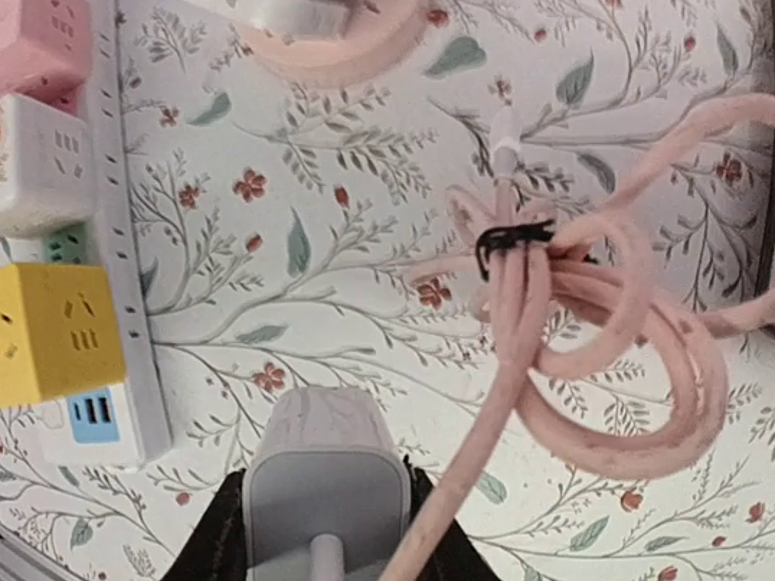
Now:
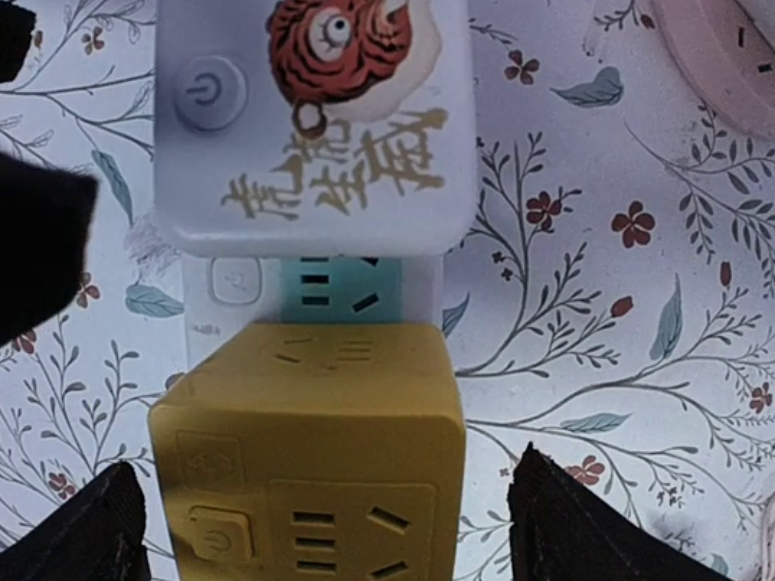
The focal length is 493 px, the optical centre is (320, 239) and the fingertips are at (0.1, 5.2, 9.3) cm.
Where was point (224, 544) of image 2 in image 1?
out of view
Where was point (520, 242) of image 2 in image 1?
[179, 220]
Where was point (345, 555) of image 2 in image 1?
out of view
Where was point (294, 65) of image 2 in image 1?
out of view
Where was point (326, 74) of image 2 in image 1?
out of view
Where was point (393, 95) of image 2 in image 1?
out of view
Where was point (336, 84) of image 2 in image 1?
out of view
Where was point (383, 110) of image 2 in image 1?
out of view
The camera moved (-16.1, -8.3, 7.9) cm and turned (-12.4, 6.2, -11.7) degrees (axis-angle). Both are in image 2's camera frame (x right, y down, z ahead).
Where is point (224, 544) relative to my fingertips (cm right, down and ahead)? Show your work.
Match in image 1: out of view, so can't triangulate
Depth by eye ≈ 8.4 cm
Right of the camera ≈ -1.9 cm
Down from the camera ≈ 6.1 cm
Offset = (right, down, depth) − fingertips = (-1.9, 6.1, 8.4) − (0.1, 5.2, 9.3) = (-2.0, 0.9, -0.9) cm
Between the fingers? maybe
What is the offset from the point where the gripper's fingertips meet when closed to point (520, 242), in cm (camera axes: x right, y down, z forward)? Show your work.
Match in image 1: (179, 220)
Lens distortion: small
Corrected for the turn = (179, 220) rotated by (12.4, -6.2, 11.7) degrees = (131, 72)
Disparity in x = 131 − 520 = -389 px
Pixels from centre = 131 − 320 = -189 px
Depth = (focal length × move right − pixels from centre × move ahead) ÷ disparity = (493 × (-16.1) − (-189) × 7.9) ÷ (-389) = (-7937.3 − (-1493.1)) ÷ (-389) = -6444.2 ÷ (-389) = 16.6 cm
Right of the camera ≈ 7.1 cm
Down from the camera ≈ 0.1 cm
Offset = (right, down, depth) − fingertips = (7.1, 0.1, 16.6) − (0.1, 5.2, 9.3) = (7.0, -5.1, 7.3) cm
Between the fingers? no
